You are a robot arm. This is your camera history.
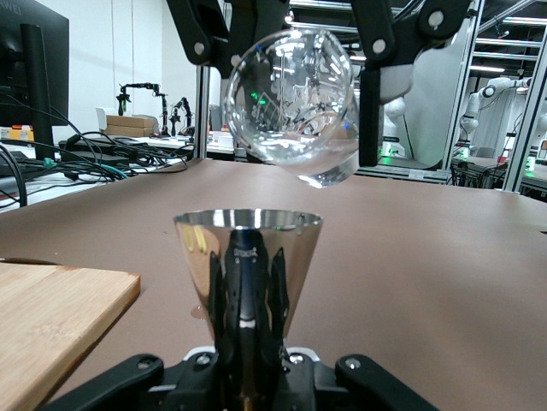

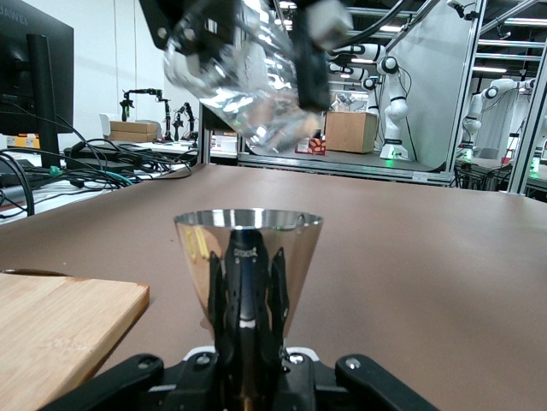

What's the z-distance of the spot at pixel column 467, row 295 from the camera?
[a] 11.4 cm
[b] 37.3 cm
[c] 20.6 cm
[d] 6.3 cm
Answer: b
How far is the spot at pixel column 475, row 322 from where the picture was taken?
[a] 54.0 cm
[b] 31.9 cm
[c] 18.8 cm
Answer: b
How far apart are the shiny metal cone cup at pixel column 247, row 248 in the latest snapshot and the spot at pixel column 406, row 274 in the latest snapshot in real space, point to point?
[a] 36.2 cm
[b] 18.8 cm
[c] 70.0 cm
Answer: a
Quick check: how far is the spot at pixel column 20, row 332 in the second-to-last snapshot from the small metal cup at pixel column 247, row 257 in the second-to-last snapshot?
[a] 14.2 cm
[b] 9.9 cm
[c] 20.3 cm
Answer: c
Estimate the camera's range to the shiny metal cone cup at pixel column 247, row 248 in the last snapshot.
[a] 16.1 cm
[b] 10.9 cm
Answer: b
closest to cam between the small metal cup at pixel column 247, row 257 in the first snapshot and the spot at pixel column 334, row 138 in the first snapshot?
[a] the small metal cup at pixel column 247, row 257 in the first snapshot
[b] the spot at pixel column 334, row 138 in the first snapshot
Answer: a
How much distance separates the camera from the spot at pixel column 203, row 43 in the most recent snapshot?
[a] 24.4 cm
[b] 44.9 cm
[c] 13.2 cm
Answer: a
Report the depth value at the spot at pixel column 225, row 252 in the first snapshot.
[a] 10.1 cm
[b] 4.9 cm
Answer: a
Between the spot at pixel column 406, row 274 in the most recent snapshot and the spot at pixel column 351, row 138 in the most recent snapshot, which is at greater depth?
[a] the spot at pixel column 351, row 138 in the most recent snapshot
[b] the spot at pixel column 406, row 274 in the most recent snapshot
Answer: a
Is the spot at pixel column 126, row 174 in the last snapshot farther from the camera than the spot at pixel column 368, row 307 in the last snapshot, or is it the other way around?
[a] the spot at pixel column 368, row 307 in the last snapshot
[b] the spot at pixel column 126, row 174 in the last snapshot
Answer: b
